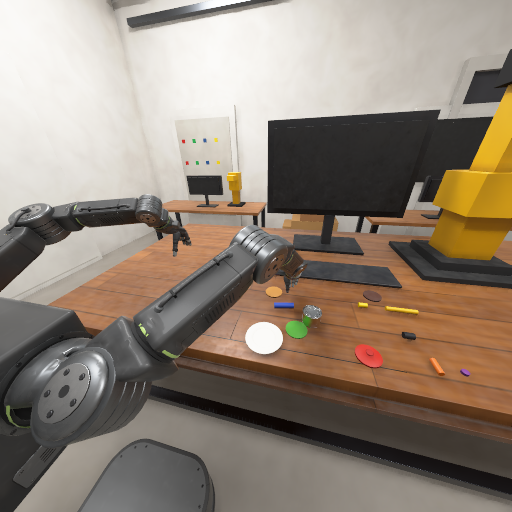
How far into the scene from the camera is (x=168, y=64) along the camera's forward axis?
298.3cm

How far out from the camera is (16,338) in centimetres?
23.7

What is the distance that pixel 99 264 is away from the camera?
107.77 inches

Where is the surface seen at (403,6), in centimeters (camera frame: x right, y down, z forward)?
(176.0, -297.8, 222.4)

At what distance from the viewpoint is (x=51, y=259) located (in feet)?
7.528

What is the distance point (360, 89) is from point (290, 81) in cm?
100.0

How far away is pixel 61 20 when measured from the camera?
2258mm

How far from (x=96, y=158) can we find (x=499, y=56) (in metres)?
5.322

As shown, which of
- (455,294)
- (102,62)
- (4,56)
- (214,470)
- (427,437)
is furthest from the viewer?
(102,62)

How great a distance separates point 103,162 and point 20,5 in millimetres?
1495

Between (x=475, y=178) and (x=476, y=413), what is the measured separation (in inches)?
35.63

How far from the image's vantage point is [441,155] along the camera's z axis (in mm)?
2686

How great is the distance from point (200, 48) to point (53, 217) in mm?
3802

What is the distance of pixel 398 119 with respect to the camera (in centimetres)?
91.9

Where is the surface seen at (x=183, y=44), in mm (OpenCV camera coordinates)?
(-1101, -3212, 2829)

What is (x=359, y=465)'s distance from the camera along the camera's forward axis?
0.907 meters

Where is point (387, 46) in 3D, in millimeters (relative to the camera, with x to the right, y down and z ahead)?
(1689, -2692, 2394)

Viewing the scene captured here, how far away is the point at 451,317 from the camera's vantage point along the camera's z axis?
713 millimetres

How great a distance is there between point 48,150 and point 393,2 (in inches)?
175.25

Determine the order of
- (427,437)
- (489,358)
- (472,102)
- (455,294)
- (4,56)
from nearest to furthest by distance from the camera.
(489,358) → (455,294) → (427,437) → (4,56) → (472,102)

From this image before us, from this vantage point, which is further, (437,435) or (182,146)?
(182,146)

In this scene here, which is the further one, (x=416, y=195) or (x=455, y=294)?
(x=416, y=195)

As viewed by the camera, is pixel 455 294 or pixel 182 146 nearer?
pixel 455 294
